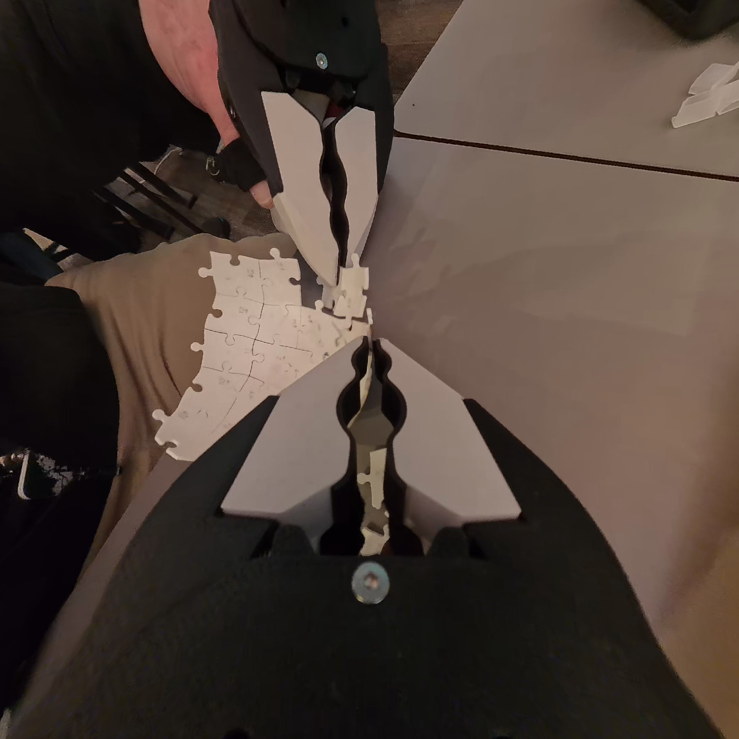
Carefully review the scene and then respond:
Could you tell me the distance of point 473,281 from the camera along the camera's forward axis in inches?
6.92

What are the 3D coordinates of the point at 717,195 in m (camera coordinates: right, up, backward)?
(0.156, 0.078, -0.139)

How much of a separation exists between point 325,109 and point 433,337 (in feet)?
0.471

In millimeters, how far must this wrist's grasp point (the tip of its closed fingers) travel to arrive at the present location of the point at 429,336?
42

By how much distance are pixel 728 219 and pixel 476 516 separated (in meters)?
0.179

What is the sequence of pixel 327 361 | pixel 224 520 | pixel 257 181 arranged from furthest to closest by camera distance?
1. pixel 257 181
2. pixel 327 361
3. pixel 224 520

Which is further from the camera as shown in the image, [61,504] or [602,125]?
[61,504]

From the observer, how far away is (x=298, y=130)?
15.3cm

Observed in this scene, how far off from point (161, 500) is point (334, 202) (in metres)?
0.174

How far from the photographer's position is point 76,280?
1.127 feet

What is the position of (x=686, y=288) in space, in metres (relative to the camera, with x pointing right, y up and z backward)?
(0.138, 0.035, -0.134)

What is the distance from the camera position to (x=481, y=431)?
84 mm

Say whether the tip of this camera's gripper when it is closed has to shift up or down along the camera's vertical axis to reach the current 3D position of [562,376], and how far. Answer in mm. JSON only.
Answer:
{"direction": "down", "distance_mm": 18}

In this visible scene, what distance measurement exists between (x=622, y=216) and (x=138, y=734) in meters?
0.225

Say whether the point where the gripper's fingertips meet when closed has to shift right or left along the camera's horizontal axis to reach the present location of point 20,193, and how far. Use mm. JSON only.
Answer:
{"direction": "left", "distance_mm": 290}

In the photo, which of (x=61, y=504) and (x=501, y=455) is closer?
(x=501, y=455)

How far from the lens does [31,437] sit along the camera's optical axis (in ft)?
0.738

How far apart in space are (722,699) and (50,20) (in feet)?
1.455

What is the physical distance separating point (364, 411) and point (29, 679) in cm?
32.0

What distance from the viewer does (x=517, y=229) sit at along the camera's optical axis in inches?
6.84

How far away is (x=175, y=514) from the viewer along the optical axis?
63mm

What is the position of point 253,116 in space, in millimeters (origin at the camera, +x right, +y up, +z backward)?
(-53, 116, -142)

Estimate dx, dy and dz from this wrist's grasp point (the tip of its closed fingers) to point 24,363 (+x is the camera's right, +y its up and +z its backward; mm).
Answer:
(-265, -10, -85)

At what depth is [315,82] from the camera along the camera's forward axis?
15.7 centimetres

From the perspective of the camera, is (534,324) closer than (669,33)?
Yes

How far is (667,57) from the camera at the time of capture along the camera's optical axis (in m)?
0.176

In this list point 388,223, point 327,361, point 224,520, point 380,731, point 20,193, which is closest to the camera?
point 380,731
